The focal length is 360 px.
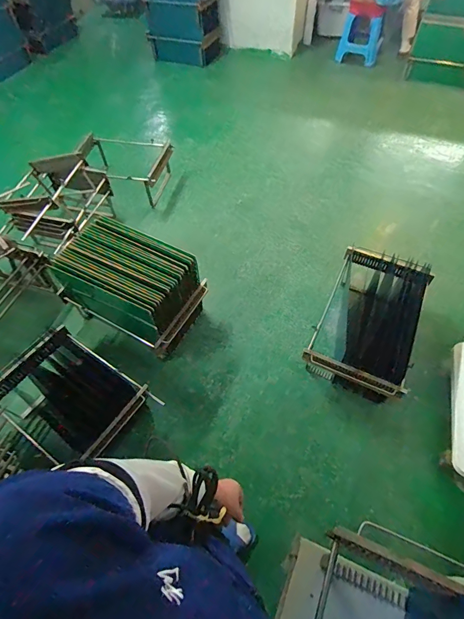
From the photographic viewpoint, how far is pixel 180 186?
2747 mm

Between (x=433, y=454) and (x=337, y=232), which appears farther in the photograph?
(x=337, y=232)

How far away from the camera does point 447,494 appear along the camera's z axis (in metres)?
1.474

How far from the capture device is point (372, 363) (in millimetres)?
1550

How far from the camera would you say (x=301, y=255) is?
2.243 meters

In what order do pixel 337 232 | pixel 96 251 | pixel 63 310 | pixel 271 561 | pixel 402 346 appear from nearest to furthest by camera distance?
pixel 271 561 → pixel 402 346 → pixel 96 251 → pixel 63 310 → pixel 337 232

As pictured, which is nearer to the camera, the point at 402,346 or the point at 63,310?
the point at 402,346

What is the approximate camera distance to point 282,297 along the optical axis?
2080mm

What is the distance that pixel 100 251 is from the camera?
1.780 metres

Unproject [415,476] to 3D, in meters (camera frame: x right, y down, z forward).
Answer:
(0.790, 0.717, 1.533)

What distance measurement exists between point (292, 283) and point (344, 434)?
2.935 feet

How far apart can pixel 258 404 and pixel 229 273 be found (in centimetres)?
84.8

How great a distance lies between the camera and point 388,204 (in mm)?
2555

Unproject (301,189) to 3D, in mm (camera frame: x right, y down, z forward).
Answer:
(534, -913, 2722)

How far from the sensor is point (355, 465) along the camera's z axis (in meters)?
1.544

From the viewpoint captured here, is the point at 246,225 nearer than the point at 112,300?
No

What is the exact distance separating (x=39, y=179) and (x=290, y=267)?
5.613 ft

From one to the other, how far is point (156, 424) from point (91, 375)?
1.509 feet

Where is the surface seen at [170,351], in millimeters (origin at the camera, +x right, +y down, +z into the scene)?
(-320, 221, 1859)

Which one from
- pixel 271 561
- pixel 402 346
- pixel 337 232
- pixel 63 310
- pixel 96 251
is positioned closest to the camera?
pixel 271 561

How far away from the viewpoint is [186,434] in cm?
159.3

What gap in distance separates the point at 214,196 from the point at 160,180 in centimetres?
44.0

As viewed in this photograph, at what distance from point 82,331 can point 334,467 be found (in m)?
1.486
